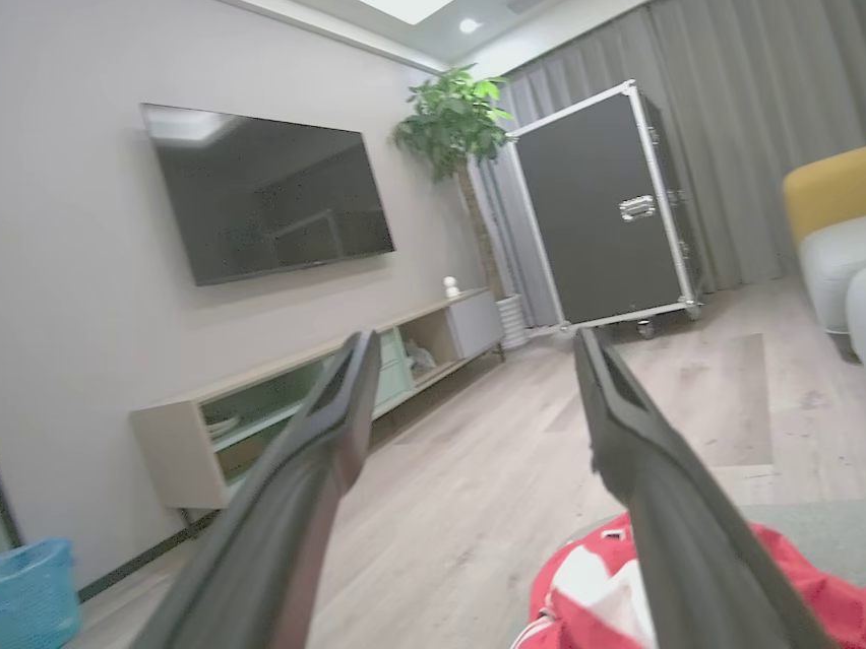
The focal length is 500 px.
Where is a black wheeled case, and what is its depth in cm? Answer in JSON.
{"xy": [605, 212], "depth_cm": 263.2}
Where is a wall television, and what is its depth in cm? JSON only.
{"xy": [269, 193], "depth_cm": 225.3}
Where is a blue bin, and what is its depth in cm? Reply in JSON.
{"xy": [21, 593], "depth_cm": 120.3}
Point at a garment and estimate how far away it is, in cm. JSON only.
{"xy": [840, 597], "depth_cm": 22.8}
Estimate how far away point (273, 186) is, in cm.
228.0
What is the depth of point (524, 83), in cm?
384.7
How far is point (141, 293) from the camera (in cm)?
178.3
